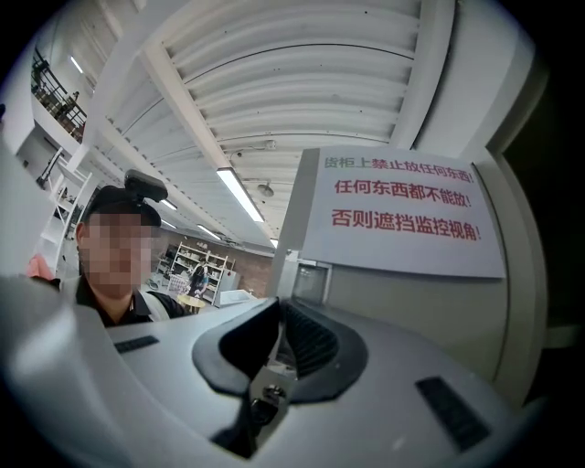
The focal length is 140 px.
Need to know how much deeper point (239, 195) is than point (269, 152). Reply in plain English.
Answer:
Measured from the camera, point (239, 195) sits behind point (269, 152) by 0.9 ft.
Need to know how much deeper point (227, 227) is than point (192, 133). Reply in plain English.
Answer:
Measured from the camera, point (227, 227) sits behind point (192, 133) by 10.0 ft.
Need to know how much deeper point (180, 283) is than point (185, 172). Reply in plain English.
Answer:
Measured from the camera, point (180, 283) sits behind point (185, 172) by 5.3 ft.
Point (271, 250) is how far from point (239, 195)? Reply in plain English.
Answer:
Point (239, 195) and point (271, 250) are 10.6 ft apart.
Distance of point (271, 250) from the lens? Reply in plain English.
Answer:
Looking through the camera, point (271, 250) is about 15.5 ft away.
